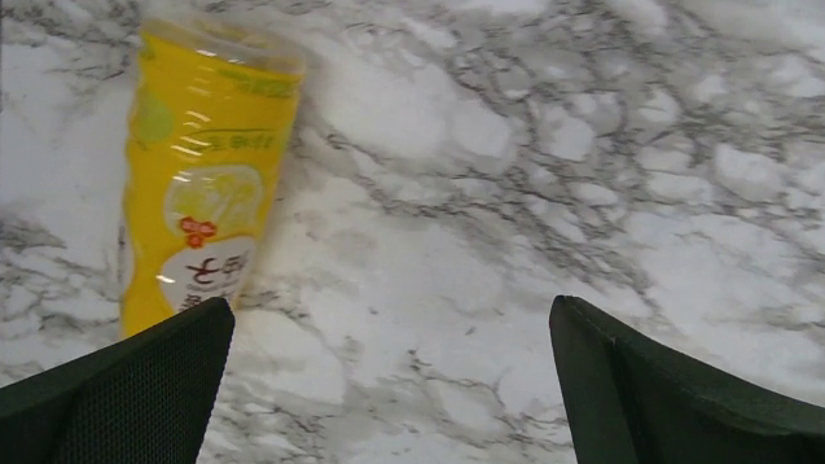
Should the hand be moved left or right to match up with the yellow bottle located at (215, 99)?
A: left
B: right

A

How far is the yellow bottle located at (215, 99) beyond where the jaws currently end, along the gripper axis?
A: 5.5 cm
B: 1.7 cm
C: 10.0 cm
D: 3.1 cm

C

